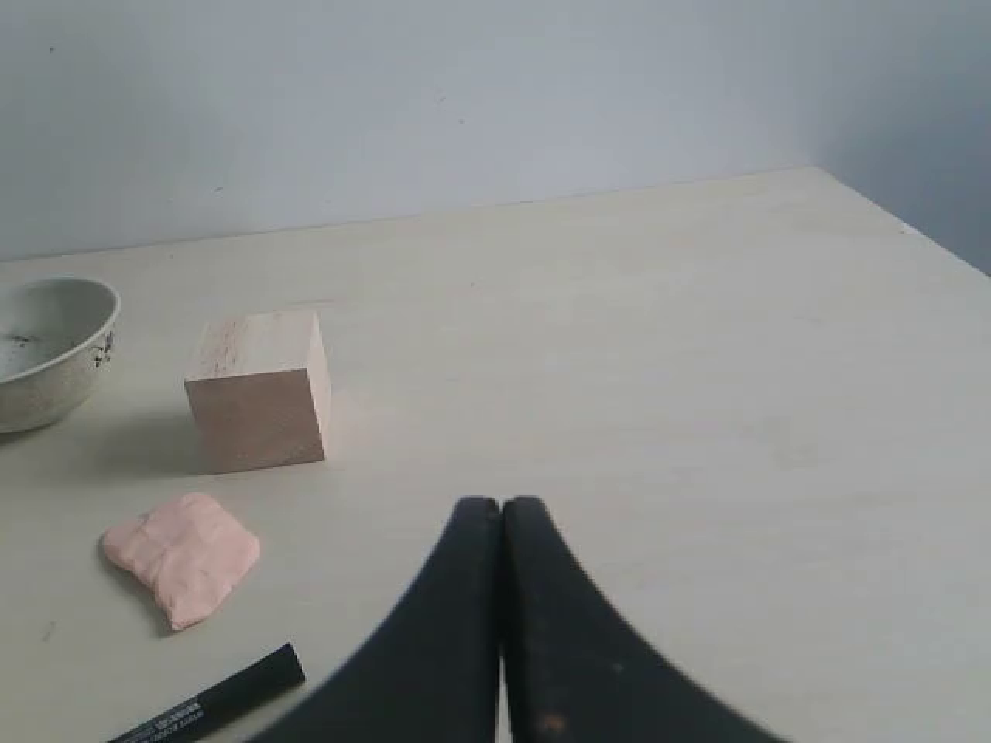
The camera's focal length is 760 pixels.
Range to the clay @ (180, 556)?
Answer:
Around 13.7 inches.
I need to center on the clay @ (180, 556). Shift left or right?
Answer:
Left.
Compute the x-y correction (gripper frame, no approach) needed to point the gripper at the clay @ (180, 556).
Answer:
Left by 5.5 inches and down by 5.5 inches.
